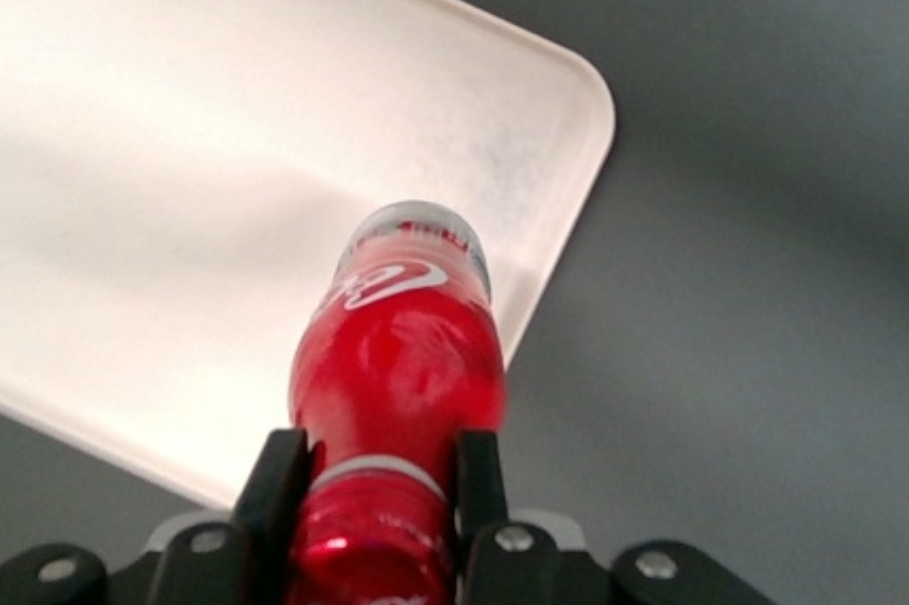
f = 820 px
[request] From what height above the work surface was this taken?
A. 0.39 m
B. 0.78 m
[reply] A
